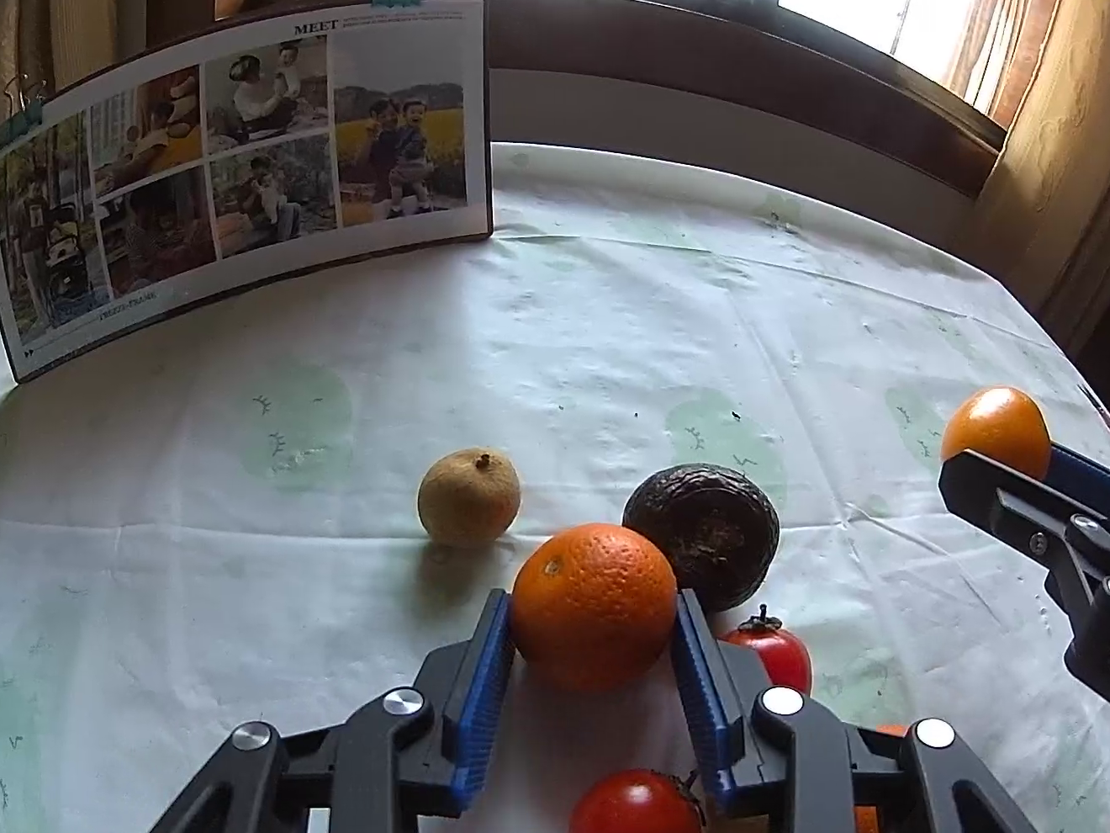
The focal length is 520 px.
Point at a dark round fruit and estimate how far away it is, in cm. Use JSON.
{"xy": [717, 529], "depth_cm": 12.9}
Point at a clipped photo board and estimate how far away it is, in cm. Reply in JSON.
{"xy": [236, 157], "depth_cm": 16.7}
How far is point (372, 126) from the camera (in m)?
0.194
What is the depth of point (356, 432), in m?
0.159
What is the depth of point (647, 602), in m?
0.104
